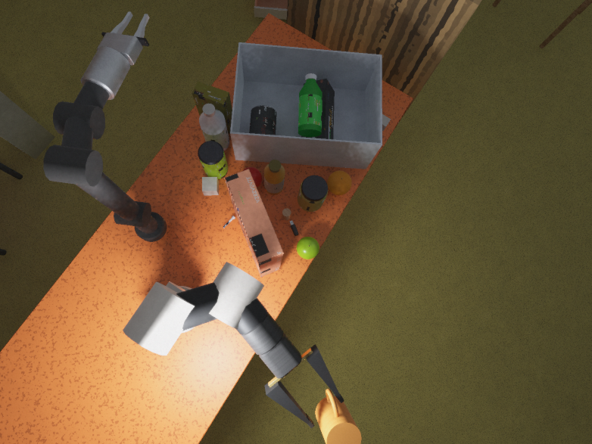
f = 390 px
The distance between the lens and the box at 254,222 is 0.785 meters.
The z-distance from the camera to the cube at 210,186 is 1.065 meters.
The can at 213,159 and the cube at 210,186 are 0.095 meters apart.
Measured point to point, the jar at 312,193 and the box at 254,222 are 0.264 meters apart.
The real-world distance between the spot at 224,110 and the spot at 378,108 is approximately 0.402 meters.
From the lens, the can at 213,159 is about 0.997 meters away.
